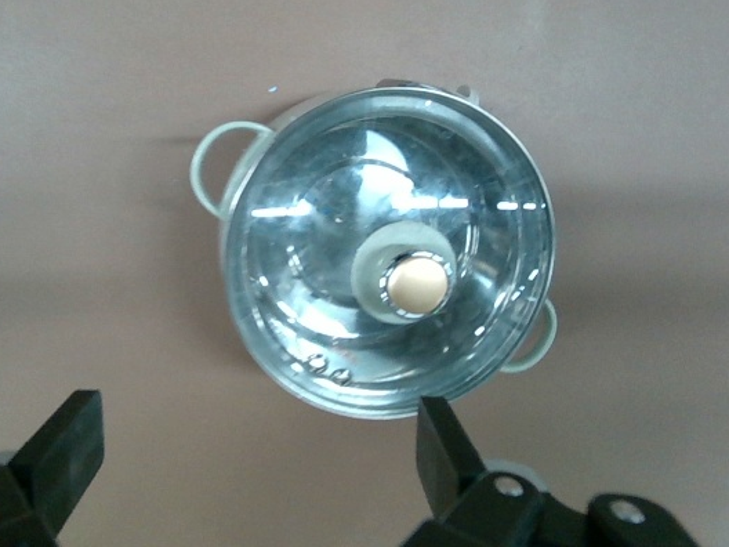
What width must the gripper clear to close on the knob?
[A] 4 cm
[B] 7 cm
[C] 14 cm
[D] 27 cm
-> [A]
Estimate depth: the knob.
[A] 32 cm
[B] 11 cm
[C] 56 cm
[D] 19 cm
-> [A]
